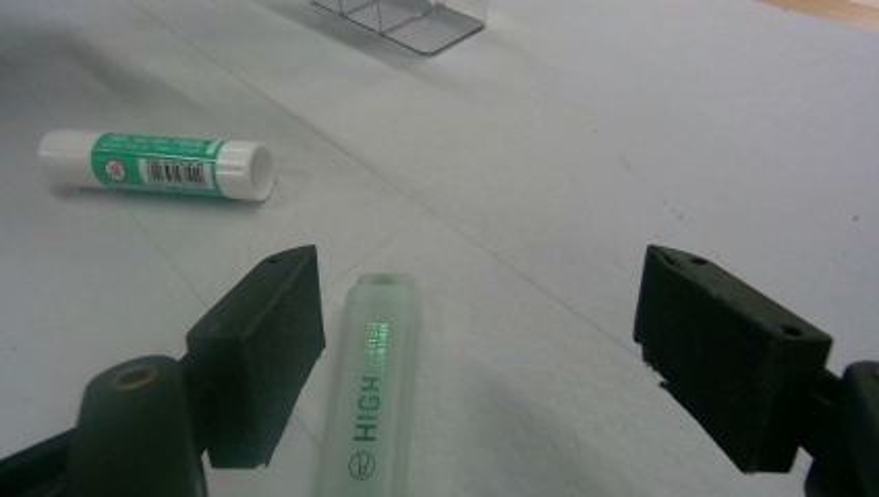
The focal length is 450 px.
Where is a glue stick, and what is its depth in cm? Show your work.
Position in the image: (135, 162)
Edges: (39, 156), (273, 172)
Apparent span = sqrt((273 - 39)**2 + (172 - 156)**2) = 235 px
Real span ~ 9.8 cm
Depth = focal length * real span / apparent span = 450 * 9.8 / 235 = 18.8 cm
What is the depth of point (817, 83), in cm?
25.1
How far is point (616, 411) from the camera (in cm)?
14.1
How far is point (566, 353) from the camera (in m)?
0.153
